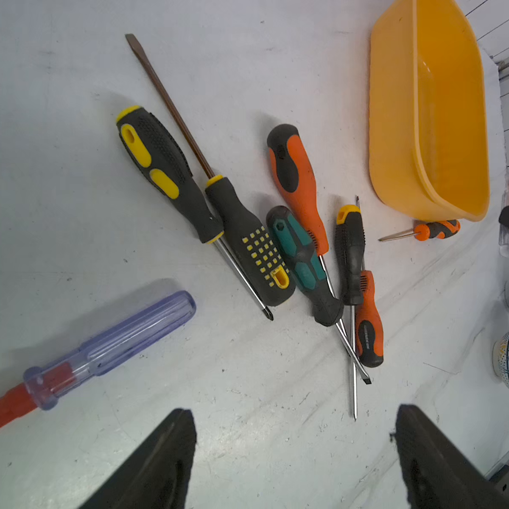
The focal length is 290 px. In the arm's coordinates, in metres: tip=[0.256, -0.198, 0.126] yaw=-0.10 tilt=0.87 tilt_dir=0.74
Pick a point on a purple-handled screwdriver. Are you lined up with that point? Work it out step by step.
Purple-handled screwdriver: at (113, 343)
Spot straight below the gripper: (176, 359)
Offset right in the picture ≈ -0.038 m
Offset up in the picture ≈ 0.014 m
Picture right, in the arm's axes = (cos(yaw), sin(yaw)) = (cos(-0.10), sin(-0.10)) = (0.995, -0.100)
Picture up, in the arm's axes = (-sin(yaw), cos(yaw)) = (0.100, 0.995)
Move = offset right × picture right + offset up × picture up = -0.038 × (0.995, -0.100) + 0.014 × (0.100, 0.995) = (-0.036, 0.018) m
Target = tip + move = (0.256, -0.198) + (-0.036, 0.018) = (0.220, -0.180) m
Length of the move = √((-0.036)² + 0.018²) = 0.040 m
Lined up (within 0.02 m)? 0.040 ≥ 0.02, so no
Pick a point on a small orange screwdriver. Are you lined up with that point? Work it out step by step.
Small orange screwdriver: at (437, 229)
Spot straight below the gripper: (176, 359)
Offset right in the picture ≈ 0.306 m
Offset up in the picture ≈ 0.112 m
Picture right, in the arm's axes = (cos(yaw), sin(yaw)) = (cos(-0.10), sin(-0.10)) = (0.995, -0.100)
Picture up, in the arm's axes = (-sin(yaw), cos(yaw)) = (0.100, 0.995)
Move = offset right × picture right + offset up × picture up = 0.306 × (0.995, -0.100) + 0.112 × (0.100, 0.995) = (0.316, 0.081) m
Target = tip + move = (0.256, -0.198) + (0.316, 0.081) = (0.572, -0.117) m
Length of the move = √(0.316² + 0.081²) = 0.326 m
Lined up (within 0.02 m)? 0.326 ≥ 0.02, so no
